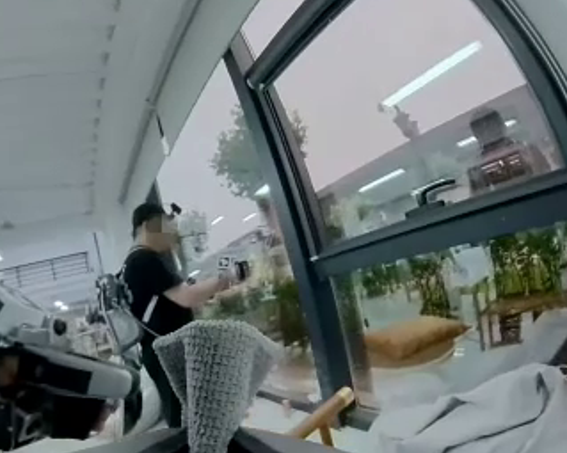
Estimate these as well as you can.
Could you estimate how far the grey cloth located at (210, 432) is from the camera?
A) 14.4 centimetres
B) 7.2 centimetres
B
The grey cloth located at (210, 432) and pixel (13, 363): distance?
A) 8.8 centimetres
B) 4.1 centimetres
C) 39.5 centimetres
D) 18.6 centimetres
D
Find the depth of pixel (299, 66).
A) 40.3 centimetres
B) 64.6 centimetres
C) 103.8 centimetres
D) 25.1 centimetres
C
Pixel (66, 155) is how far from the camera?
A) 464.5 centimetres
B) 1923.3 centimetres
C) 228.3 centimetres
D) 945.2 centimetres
C
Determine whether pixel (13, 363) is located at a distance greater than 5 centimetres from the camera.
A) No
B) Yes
B
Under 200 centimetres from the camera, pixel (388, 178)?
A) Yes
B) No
A
